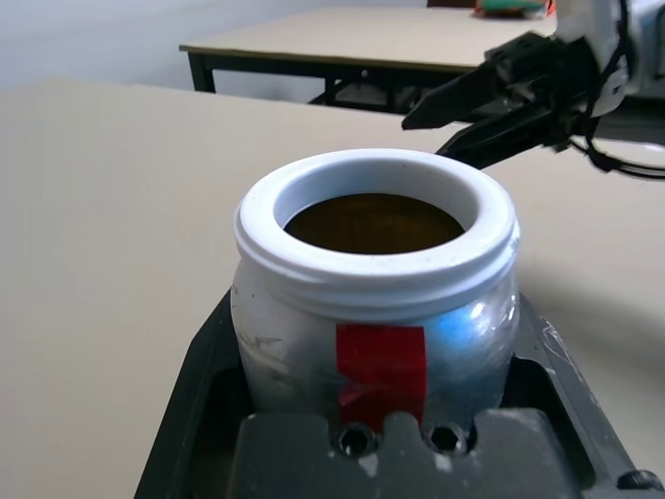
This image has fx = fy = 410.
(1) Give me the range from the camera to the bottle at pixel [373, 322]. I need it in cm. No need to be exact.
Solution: Maybe 7 cm.
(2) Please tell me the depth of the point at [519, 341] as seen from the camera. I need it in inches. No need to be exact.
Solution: Roughly 3 in from the viewpoint.
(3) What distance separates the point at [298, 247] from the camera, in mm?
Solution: About 70 mm.
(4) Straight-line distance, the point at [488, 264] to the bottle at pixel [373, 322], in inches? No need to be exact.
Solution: Best guess: 1 in.
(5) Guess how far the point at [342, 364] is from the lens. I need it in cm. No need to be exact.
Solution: It's roughly 7 cm from the lens.
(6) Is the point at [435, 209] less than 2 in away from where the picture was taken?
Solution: No
